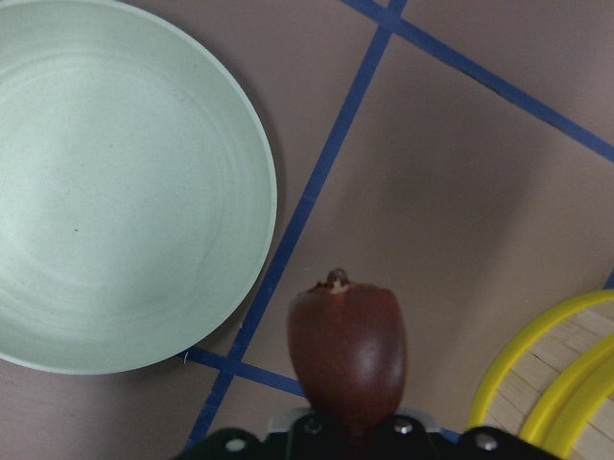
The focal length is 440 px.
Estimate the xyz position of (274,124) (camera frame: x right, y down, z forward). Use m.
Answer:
(-0.022, -0.063, 0.268)

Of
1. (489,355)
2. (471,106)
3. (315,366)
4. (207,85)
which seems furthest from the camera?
(489,355)

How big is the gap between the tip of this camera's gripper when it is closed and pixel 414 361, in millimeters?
173

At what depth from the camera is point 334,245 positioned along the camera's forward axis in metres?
0.289

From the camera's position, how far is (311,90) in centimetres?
26.8

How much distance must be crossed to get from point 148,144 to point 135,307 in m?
0.098

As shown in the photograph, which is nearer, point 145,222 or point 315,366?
point 315,366

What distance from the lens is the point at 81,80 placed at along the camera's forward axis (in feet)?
0.788

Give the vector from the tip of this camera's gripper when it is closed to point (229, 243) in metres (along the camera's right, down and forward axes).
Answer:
(-0.061, -0.050, 0.107)

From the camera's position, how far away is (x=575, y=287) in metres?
0.331

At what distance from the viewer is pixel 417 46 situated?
0.900ft

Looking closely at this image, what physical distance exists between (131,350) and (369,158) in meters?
0.185

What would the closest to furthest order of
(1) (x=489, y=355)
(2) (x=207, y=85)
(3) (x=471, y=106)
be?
1. (2) (x=207, y=85)
2. (3) (x=471, y=106)
3. (1) (x=489, y=355)

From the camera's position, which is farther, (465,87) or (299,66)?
(465,87)

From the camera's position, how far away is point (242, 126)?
0.813ft

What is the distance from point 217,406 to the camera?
0.970 feet

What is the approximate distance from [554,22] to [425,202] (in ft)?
0.470

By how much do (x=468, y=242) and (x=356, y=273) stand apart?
8.2 cm

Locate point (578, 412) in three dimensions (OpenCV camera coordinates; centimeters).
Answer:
(15.5, 10.7, 25.6)

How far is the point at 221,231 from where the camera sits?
269 mm

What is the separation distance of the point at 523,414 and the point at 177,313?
0.757 ft

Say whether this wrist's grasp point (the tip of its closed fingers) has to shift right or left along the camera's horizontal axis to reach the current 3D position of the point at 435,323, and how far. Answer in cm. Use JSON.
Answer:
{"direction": "right", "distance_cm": 7.6}

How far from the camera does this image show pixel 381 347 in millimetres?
124

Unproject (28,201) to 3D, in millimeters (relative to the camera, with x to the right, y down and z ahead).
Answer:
(-158, -15, 247)

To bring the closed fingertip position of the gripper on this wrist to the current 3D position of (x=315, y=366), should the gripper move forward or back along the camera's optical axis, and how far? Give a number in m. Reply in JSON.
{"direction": "back", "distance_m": 0.039}

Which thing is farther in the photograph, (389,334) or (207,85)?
(207,85)

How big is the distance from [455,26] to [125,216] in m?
0.232
